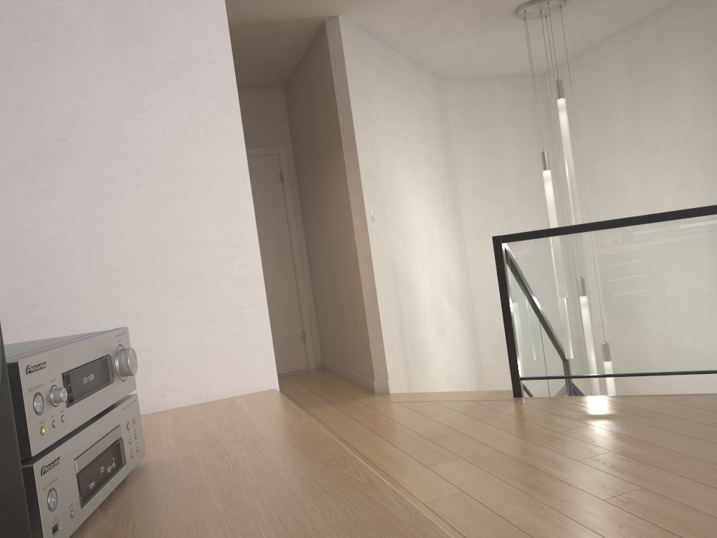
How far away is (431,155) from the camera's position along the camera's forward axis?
5.80 m

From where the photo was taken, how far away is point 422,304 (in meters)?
5.16

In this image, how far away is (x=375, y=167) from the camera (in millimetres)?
4643

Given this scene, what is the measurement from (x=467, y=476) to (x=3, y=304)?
6.80ft

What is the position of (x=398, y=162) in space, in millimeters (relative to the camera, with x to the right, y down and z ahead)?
(328, -870, 5060)

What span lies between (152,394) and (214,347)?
0.44 feet

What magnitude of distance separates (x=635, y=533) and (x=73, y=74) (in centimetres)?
200

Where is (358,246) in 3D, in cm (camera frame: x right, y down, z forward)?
(0, -16, 445)

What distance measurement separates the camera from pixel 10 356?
0.58 meters

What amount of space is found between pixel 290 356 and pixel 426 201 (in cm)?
191

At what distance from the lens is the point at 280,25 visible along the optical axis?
442cm

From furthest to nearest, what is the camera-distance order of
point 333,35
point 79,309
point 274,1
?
1. point 333,35
2. point 274,1
3. point 79,309

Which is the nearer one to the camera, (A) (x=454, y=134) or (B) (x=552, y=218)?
(B) (x=552, y=218)

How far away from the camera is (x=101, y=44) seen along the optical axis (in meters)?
1.10

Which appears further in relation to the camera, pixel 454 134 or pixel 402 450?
pixel 454 134

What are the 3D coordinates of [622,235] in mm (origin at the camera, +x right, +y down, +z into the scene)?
(1491, -192, 3503)

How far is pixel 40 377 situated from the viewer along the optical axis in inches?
21.5

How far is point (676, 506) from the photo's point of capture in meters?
2.09

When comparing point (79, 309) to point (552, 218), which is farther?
point (552, 218)

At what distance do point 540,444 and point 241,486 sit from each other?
99.3 inches

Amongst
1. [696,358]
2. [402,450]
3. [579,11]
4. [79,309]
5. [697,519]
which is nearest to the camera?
[79,309]

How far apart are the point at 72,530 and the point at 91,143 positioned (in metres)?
0.72

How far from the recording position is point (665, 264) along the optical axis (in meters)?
3.42
